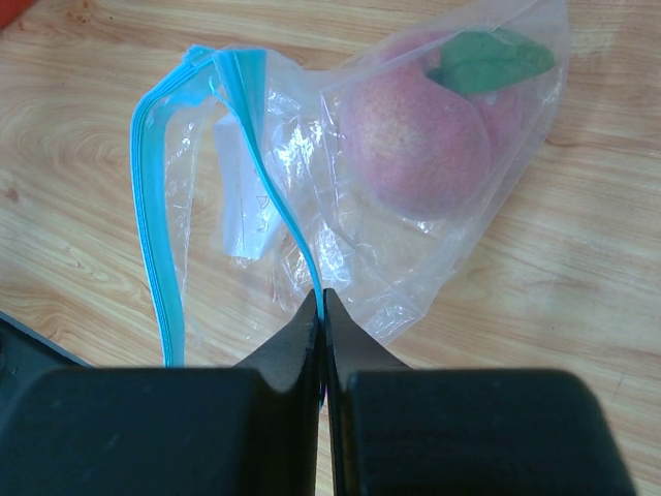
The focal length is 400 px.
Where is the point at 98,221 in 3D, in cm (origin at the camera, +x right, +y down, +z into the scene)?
(-17.9, -1.9, 31.3)

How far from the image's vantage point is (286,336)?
9.8 centimetres

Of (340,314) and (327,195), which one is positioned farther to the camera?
(327,195)

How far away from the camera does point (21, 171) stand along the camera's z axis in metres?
0.345

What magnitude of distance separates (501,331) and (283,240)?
13.3cm

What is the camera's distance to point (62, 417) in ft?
0.102

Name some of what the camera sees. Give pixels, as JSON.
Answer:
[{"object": "pink-red peach", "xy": [413, 145]}]

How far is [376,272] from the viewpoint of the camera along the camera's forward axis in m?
0.225

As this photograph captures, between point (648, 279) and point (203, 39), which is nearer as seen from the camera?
point (648, 279)

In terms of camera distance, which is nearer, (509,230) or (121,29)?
(509,230)

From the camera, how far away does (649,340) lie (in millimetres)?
180

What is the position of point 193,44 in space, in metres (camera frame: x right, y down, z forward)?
(-0.087, -0.132, 0.261)

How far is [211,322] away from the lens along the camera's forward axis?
0.279 meters

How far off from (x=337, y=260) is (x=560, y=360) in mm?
124

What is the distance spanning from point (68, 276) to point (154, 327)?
100 mm

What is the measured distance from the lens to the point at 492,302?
20.5 centimetres

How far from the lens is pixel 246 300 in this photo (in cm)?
26.5

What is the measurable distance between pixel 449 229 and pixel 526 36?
0.316ft
